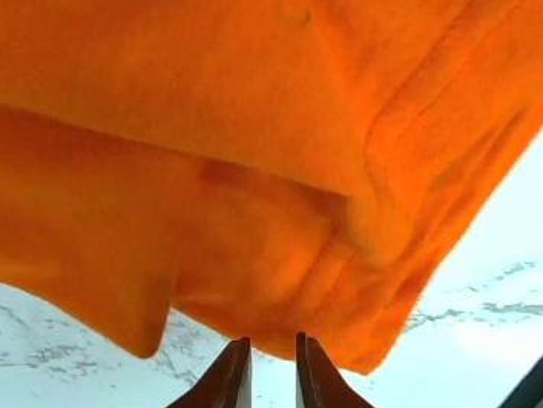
Query: Give the straight-line distance between the orange cloth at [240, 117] and the tool tip.
Result: 5.9 cm.
